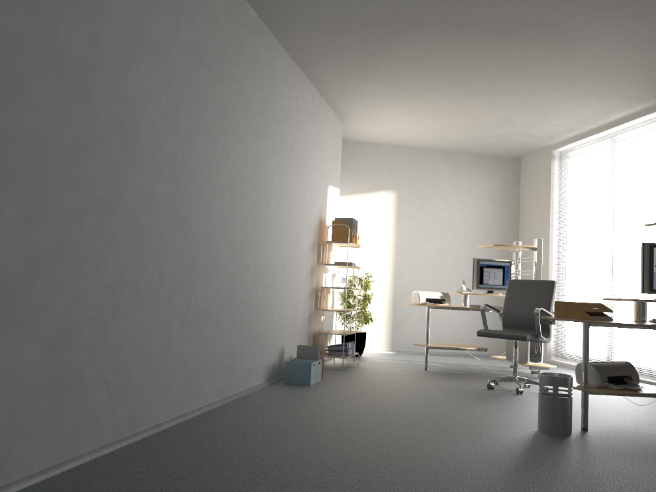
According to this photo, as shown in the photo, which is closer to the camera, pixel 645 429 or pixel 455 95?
pixel 645 429

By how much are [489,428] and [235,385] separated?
1866 millimetres

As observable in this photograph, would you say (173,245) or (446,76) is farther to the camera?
(446,76)

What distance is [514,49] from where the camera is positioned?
5065 millimetres

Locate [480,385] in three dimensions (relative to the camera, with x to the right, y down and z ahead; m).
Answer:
(1.47, 1.35, 5.65)

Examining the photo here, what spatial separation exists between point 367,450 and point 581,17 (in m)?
3.53

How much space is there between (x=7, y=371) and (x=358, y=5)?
346 centimetres

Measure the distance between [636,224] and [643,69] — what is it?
1925 millimetres

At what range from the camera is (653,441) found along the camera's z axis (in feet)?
12.1

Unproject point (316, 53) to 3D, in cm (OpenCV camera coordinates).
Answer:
(-10, -176, 535)

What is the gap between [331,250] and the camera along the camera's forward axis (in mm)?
6906

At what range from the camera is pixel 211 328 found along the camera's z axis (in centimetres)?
402

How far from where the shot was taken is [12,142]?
2.28m

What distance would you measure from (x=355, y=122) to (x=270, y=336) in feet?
11.3

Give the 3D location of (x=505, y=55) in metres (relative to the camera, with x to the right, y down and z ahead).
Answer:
(1.57, -1.68, 5.20)

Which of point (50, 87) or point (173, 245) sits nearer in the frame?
point (50, 87)

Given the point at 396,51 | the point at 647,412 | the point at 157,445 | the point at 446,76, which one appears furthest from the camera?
the point at 446,76

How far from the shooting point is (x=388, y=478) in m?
2.70

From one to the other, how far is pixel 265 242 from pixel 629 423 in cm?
309

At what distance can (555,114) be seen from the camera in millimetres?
6776

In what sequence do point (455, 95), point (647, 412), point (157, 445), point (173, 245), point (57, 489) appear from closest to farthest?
1. point (57, 489)
2. point (157, 445)
3. point (173, 245)
4. point (647, 412)
5. point (455, 95)

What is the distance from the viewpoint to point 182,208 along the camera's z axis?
358 cm

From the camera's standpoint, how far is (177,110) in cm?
349
